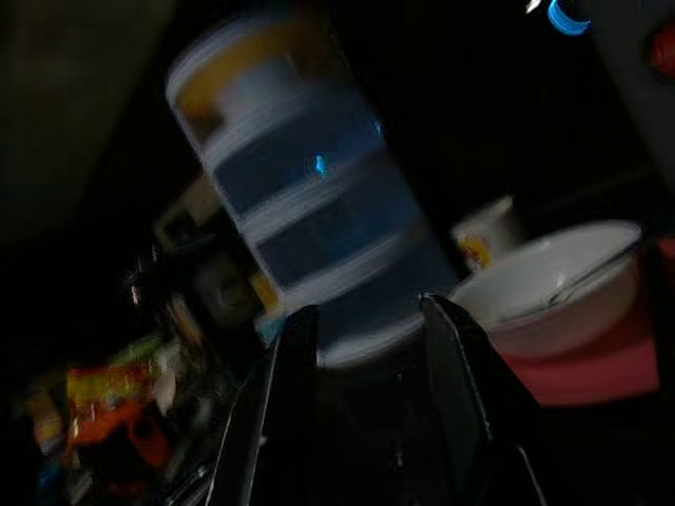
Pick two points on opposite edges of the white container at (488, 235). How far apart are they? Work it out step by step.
Physical size ≈ 7.9 cm
Edge pixels: (461, 249), (518, 221)
Size in pixels = √((518 - 461)² + (249 - 221)²) = 64 px
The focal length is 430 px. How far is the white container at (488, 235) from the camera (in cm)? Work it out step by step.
Distance from the camera = focal length × physical size / size in pixels = 430 × 7.9 / 64 = 53.1 cm
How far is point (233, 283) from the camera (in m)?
0.802
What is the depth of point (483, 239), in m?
0.508
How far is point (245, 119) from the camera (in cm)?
51.4
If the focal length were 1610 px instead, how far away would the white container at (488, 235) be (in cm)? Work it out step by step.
Distance from the camera = focal length × physical size / size in pixels = 1610 × 7.9 / 64 = 198.7 cm
